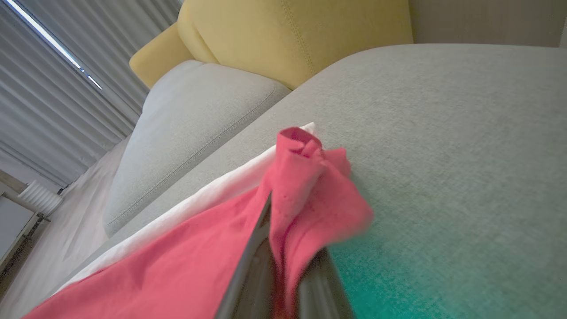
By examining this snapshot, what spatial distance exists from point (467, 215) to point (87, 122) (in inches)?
153.31

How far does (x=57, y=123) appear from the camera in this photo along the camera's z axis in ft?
8.776

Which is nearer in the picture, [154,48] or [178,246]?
[178,246]

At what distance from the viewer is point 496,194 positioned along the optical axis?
0.367 ft

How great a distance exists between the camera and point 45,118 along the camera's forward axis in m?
2.599

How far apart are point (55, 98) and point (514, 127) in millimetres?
3951

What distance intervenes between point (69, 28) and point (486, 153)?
3.804 m

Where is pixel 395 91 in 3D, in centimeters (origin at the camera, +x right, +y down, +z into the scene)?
(11.2, -8.6, 21.6)

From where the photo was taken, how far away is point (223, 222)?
0.484 feet

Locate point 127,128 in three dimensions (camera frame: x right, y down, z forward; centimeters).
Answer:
(-219.9, -69.6, 303.5)

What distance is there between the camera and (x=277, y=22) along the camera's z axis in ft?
1.398

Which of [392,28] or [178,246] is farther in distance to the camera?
[392,28]

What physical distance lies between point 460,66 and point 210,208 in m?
0.259

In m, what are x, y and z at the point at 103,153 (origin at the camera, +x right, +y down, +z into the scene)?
(-2.567, -0.337, 3.047)

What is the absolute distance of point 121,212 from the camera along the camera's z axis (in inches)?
19.03

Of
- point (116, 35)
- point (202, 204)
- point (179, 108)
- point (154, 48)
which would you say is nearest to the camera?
point (202, 204)

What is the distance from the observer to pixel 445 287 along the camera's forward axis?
9.7 centimetres

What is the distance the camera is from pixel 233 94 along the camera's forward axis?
56.0 cm

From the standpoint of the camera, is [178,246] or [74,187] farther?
[74,187]

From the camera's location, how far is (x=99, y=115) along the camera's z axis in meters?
2.837

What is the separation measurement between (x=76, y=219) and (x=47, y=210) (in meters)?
1.100

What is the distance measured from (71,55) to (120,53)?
51.8 cm

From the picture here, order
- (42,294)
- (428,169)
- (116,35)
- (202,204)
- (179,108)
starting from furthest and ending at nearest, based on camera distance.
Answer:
(116,35), (42,294), (179,108), (202,204), (428,169)
